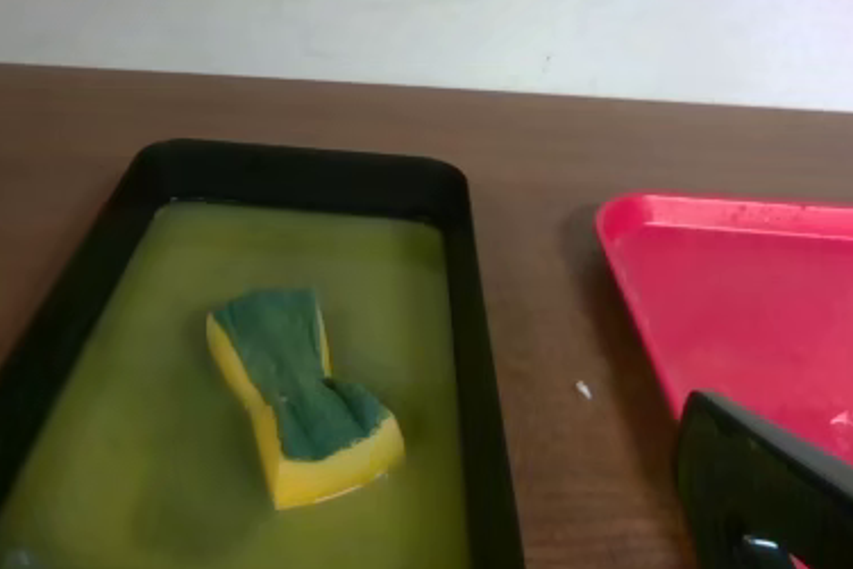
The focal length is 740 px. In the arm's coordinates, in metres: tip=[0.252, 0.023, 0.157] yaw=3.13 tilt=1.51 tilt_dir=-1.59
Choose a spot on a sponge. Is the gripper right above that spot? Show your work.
Sponge: pixel (327, 434)
Going straight down, the gripper lands: below the image
Gap right in the image ≈ 0.010 m
Gap up in the image ≈ 0.124 m
Image right, in the arm's axes = (cos(yaw), sin(yaw)) = (cos(3.13), sin(3.13)) = (-1.000, 0.012)
Image up, in the arm's axes = (-sin(yaw), cos(yaw)) = (-0.012, -1.000)
Move = gap right · image right + gap up · image up = 0.010 · (-1.000, 0.012) + 0.124 · (-0.012, -1.000) = (-0.011, -0.124) m
New position = tip + move = (0.252, 0.023) + (-0.011, -0.124) = (0.241, -0.101) m
Distance to move = √((-0.011)² + (-0.124)²) = 0.124 m
Lined up (within 0.02 m)? 0.124 ≥ 0.02, so no
